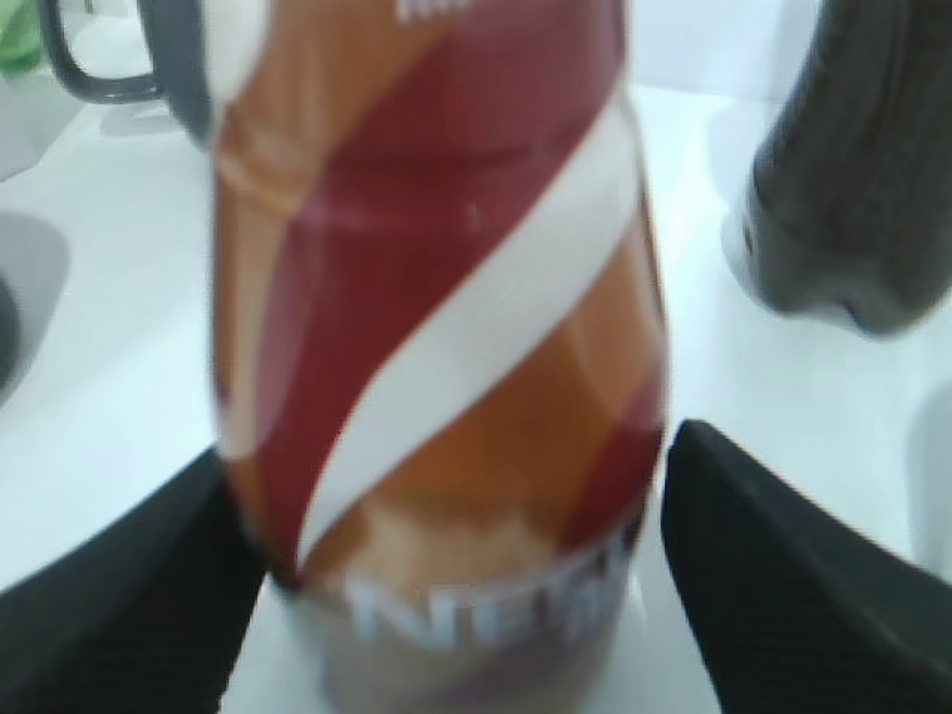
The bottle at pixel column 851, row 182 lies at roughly 16 centimetres from the camera.
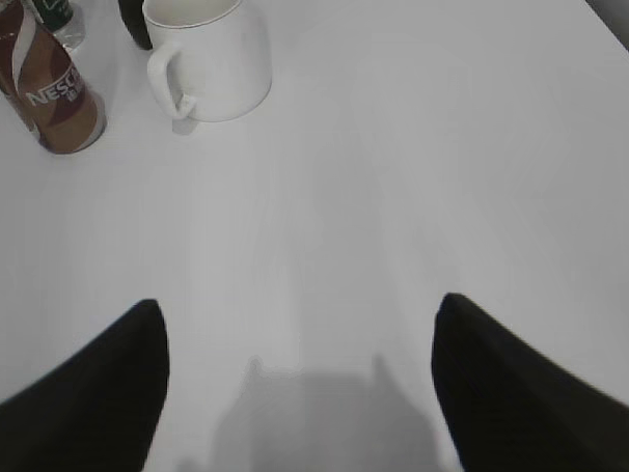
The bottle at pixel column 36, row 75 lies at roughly 35 centimetres from the camera.
